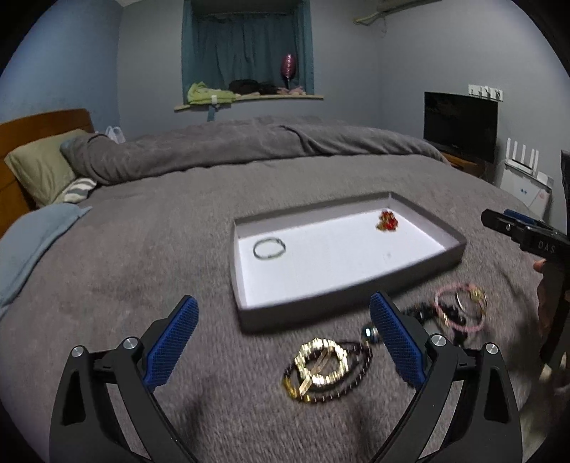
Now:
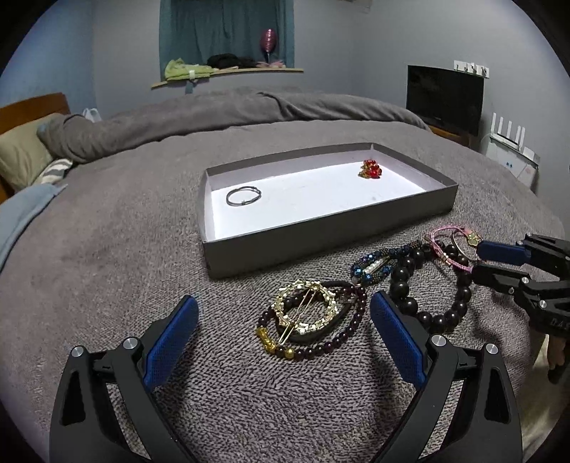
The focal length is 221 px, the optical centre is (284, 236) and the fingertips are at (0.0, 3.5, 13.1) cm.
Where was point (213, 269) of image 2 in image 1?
[245, 325]
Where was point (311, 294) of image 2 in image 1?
[327, 352]
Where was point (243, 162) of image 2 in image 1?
[269, 214]
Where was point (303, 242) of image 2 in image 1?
[324, 306]
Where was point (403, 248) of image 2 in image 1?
[408, 309]
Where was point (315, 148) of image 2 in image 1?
[336, 200]
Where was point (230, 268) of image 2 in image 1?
[260, 325]
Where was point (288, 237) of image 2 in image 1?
[311, 304]
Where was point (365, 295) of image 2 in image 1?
[371, 355]
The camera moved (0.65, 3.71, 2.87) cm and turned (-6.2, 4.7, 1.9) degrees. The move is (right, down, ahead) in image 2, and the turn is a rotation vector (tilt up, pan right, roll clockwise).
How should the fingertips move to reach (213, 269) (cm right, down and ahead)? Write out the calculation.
Match in image 1: (245, 325)
Lens distortion: too large to triangulate
Depth by eye: about 15.7 cm
Right of the camera: about -5.3 cm
Down from the camera: about 2.5 cm
From the fingertips = (right, down, depth) - fingertips = (-5.3, 2.5, 15.7) - (0.0, 3.5, 13.1) = (-5.3, -1.0, 2.6) cm
Between the fingers? no
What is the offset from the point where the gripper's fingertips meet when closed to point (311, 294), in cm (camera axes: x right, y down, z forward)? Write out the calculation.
Match in image 1: (327, 352)
Lens distortion: too large to triangulate
Depth by eye: about 14.3 cm
Right of the camera: about 1.8 cm
Down from the camera: about 3.9 cm
From the fingertips = (right, down, depth) - fingertips = (1.8, 3.9, 14.3) - (0.0, 3.5, 13.1) = (1.8, 0.4, 1.2) cm
Between the fingers? maybe
